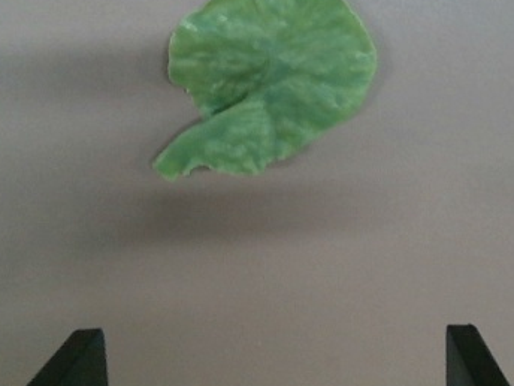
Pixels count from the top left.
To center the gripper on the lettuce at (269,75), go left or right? left
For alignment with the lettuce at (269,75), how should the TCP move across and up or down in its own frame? 0.5 in left, 2.6 in up
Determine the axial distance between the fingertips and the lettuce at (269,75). 7.1 in
